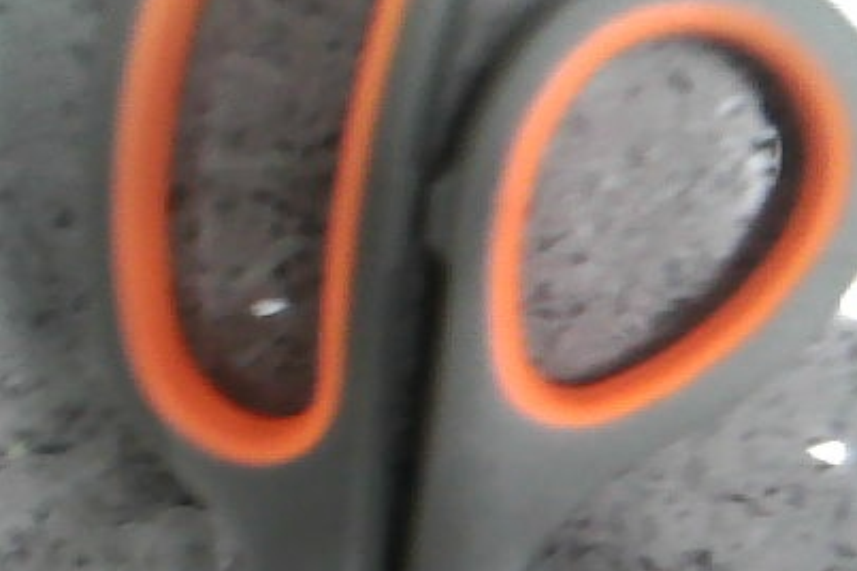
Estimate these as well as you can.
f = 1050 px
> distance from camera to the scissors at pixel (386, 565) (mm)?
121 millimeters
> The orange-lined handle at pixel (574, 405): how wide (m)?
0.044 meters
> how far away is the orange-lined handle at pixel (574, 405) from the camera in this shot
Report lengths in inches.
4.4 inches
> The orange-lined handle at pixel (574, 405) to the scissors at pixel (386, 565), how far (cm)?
2.9 centimeters
